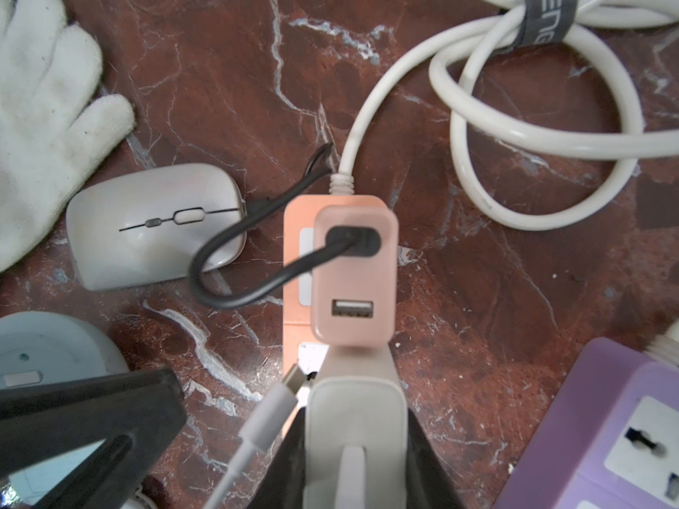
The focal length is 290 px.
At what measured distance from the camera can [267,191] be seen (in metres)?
0.169

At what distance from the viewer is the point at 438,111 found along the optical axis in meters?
0.152

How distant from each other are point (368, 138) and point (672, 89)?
151mm

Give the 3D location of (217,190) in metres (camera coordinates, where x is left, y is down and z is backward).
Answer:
(0.063, -0.031, -0.151)

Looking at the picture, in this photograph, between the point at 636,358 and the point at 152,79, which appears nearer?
the point at 636,358

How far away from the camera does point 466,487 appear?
0.154 meters

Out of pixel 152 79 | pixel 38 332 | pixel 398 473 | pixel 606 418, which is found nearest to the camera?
pixel 398 473

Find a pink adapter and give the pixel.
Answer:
(354, 272)

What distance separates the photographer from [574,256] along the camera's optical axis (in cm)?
14.3

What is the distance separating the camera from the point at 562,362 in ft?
0.475

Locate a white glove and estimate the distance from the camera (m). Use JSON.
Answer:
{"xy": [16, 124], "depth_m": 0.188}

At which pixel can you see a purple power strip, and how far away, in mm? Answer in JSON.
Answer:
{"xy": [643, 428], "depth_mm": 113}

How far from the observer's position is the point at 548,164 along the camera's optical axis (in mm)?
144

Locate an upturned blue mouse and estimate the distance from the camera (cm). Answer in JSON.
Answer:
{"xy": [39, 348], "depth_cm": 14.5}

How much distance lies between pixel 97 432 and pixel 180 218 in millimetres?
92

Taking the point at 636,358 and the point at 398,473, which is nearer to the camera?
the point at 398,473

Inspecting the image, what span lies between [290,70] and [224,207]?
0.083 m

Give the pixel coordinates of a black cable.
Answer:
(276, 283)

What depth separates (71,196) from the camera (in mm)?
188

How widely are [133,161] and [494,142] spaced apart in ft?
0.695

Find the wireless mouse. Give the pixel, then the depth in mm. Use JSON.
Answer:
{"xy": [152, 225], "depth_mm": 154}

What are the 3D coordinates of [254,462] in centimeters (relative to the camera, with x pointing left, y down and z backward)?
(5.0, 11.7, -17.4)

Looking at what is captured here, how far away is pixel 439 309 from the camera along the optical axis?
0.154m
